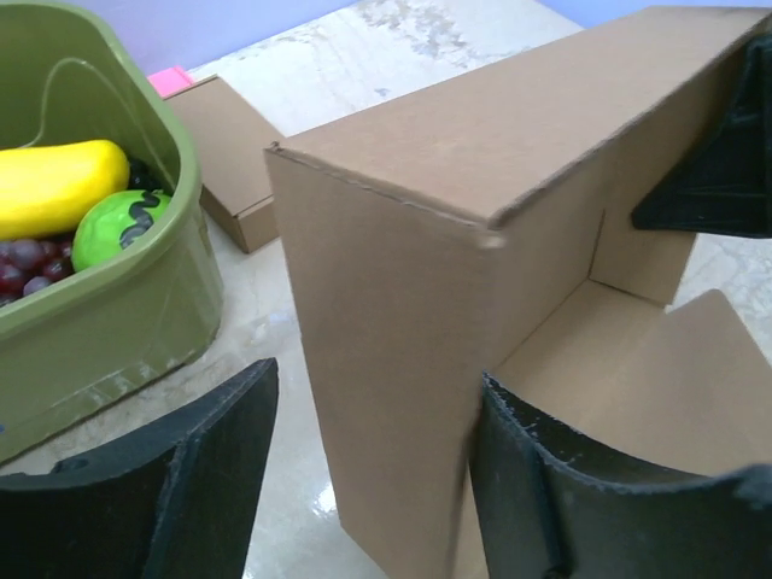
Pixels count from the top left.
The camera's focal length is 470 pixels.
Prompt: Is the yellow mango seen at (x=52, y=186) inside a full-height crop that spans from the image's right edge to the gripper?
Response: No.

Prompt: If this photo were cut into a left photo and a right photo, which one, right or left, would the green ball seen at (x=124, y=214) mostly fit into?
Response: Left.

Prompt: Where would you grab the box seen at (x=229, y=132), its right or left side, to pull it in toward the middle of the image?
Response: Right.

